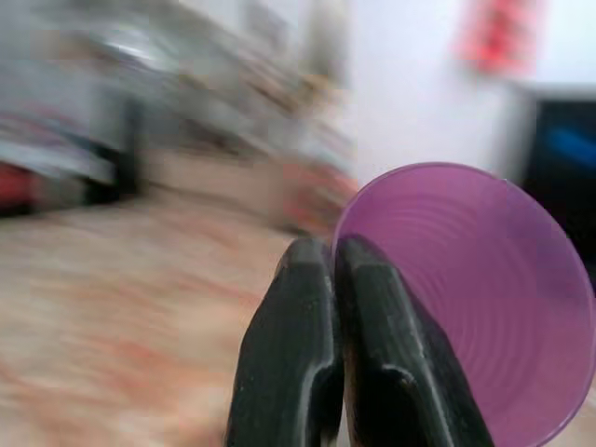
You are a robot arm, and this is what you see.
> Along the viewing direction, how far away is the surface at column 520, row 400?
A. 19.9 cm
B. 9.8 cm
B. 9.8 cm
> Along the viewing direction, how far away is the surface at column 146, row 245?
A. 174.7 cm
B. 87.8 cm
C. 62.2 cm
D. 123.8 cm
B. 87.8 cm
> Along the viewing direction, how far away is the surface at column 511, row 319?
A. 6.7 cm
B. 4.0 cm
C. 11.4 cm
C. 11.4 cm
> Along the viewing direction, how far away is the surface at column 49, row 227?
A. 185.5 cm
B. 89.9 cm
B. 89.9 cm
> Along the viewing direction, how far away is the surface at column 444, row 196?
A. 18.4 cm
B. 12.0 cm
B. 12.0 cm
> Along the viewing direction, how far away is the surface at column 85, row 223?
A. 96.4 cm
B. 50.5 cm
A. 96.4 cm
